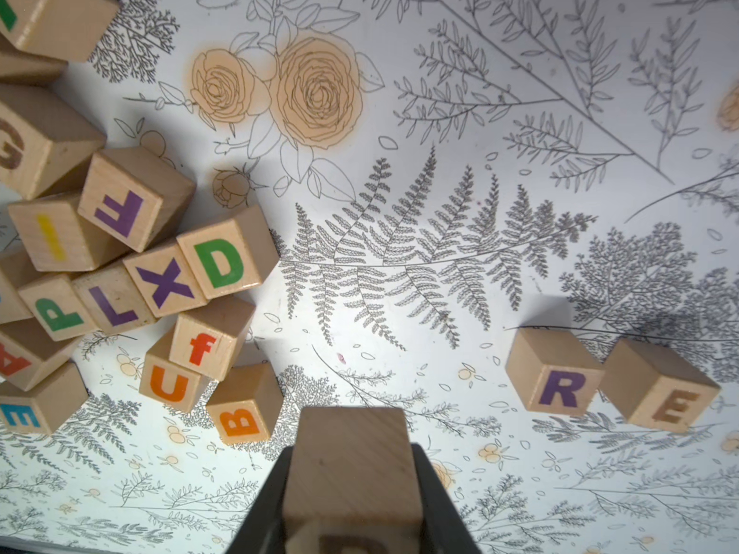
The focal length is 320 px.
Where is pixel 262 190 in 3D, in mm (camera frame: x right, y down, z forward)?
(-51, -38, 149)

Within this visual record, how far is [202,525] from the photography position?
25.6 centimetres

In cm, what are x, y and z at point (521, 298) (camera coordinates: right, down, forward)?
(7.9, 1.1, 17.3)

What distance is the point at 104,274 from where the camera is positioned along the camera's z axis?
0.133 meters

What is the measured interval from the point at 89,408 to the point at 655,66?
1.157 ft

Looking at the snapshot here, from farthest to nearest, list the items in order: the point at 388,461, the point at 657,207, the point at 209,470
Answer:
1. the point at 209,470
2. the point at 657,207
3. the point at 388,461

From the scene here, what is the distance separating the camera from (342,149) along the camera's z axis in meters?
0.143

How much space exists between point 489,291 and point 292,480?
0.435 ft

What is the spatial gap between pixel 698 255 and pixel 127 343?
1.014 ft

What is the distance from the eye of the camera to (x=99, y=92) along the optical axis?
0.132m

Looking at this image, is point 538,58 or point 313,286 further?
point 313,286

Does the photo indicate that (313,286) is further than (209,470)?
No

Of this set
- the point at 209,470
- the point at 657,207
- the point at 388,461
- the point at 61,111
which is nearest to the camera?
the point at 388,461

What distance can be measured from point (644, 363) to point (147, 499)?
0.350 meters

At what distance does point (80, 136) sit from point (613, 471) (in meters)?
0.348

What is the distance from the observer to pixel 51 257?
131 mm

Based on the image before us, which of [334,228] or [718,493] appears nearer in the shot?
[334,228]

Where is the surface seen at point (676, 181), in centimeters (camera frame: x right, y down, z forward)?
(13.4, -3.9, 15.0)

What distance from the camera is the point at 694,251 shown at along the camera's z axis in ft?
0.534

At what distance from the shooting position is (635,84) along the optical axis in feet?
0.443

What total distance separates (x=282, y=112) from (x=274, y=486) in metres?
0.131

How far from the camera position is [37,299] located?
139 mm

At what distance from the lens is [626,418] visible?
0.555 ft
